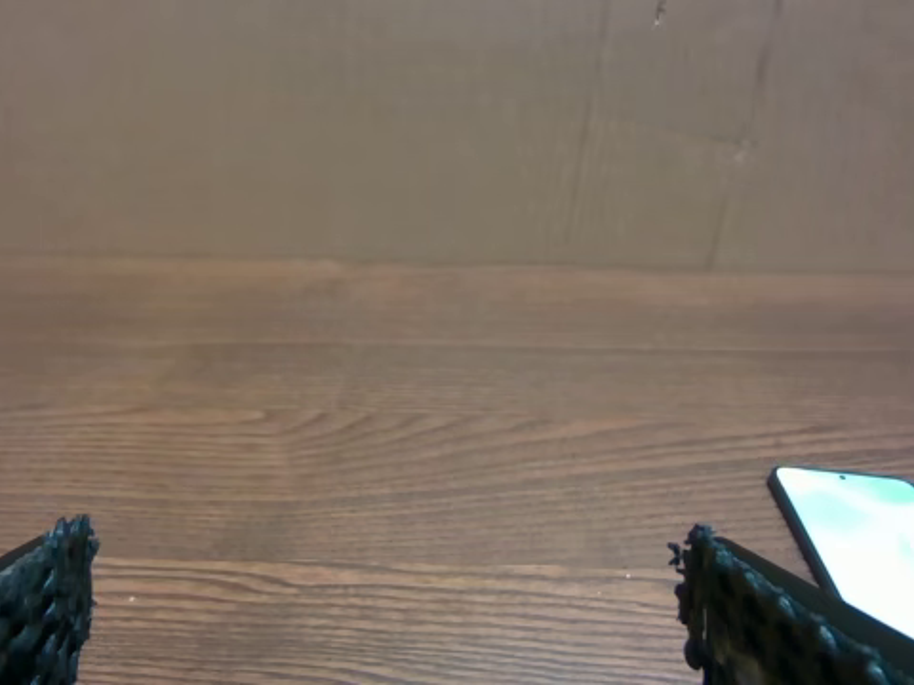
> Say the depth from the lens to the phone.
Maybe 30.0 centimeters.
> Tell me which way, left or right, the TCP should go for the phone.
Hmm, right.
